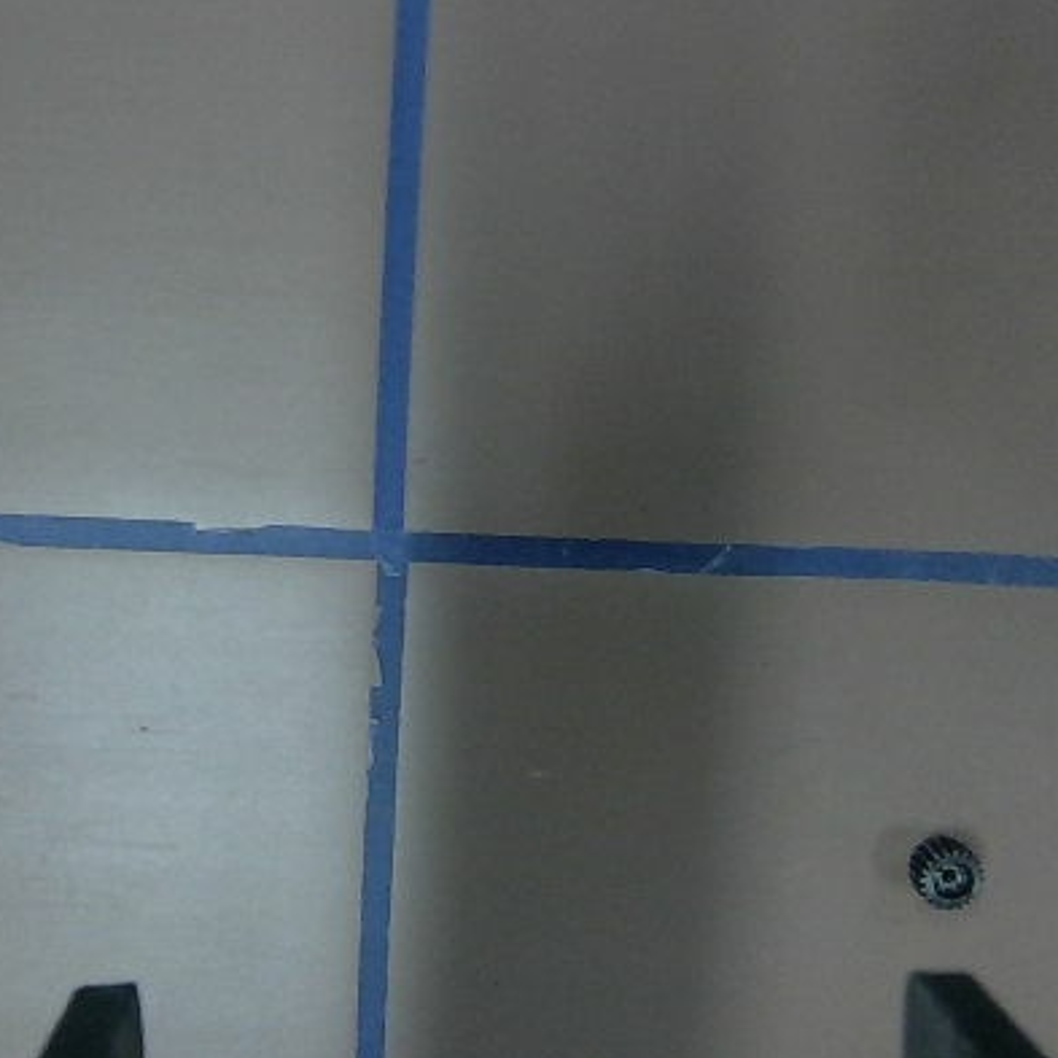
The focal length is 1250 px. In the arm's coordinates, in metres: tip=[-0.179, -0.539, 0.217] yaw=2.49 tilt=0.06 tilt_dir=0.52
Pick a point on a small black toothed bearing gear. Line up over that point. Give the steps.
Small black toothed bearing gear: pixel (946, 870)
Where the gripper would land: (477, 625)
Offset right in the image ≈ 0.147 m
Offset up in the image ≈ -0.079 m
Image right, in the arm's axes = (cos(yaw), sin(yaw)) = (cos(2.49), sin(2.49)) = (-0.795, 0.606)
Image up, in the arm's axes = (-sin(yaw), cos(yaw)) = (-0.606, -0.795)
Move = offset right × image right + offset up × image up = 0.147 × (-0.795, 0.606) + (-0.079) × (-0.606, -0.795) = (-0.069, 0.152) m
Target = tip + move = (-0.179, -0.539) + (-0.069, 0.152) = (-0.248, -0.387) m
Distance to move = √((-0.069)² + 0.152²) = 0.167 m
Lined up already (within 0.02 m)? 0.167 ≥ 0.02, so no
